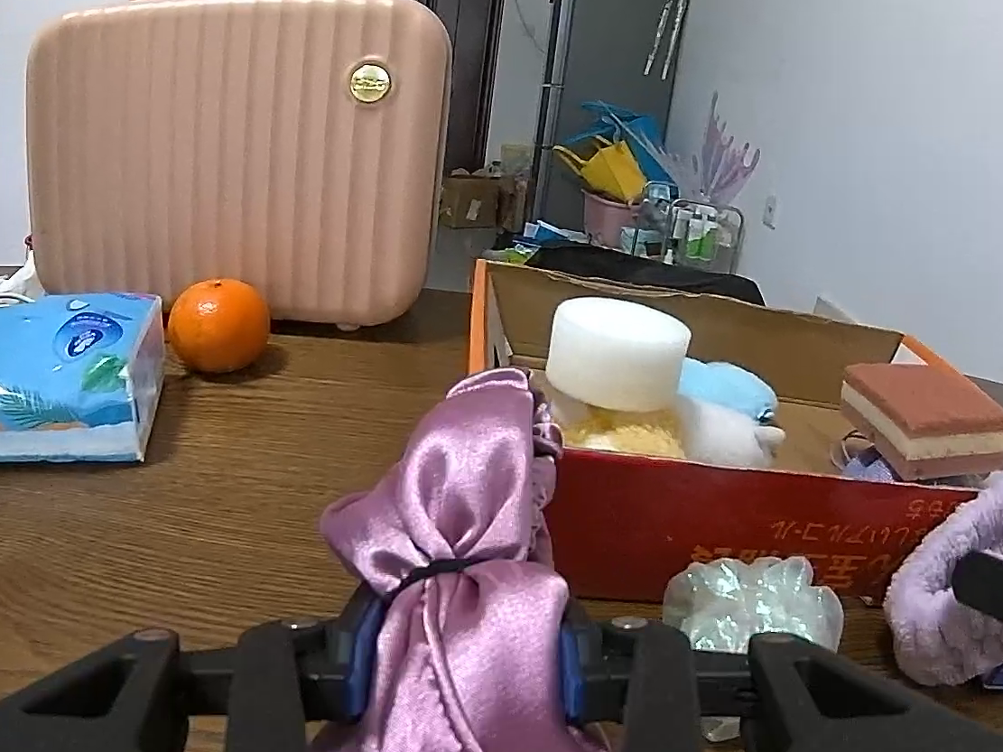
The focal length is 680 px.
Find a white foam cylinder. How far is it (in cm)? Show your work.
Pixel: (614, 356)
Edge pixels: (550, 340), (681, 368)
Size in pixels = √((681 - 550)² + (368 - 340)²) = 134 px
Real size ≈ 5.6 cm
Depth = focal length × real size / size in pixels = 680 × 5.6 / 134 = 28.4 cm
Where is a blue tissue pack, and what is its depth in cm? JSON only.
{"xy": [52, 376], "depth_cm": 27.1}
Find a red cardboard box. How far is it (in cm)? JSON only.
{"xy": [629, 523], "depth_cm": 23.4}
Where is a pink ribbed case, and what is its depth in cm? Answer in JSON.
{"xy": [198, 135], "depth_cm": 38.1}
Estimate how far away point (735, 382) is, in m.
0.373
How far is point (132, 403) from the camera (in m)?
0.284
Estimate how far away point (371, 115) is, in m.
0.381
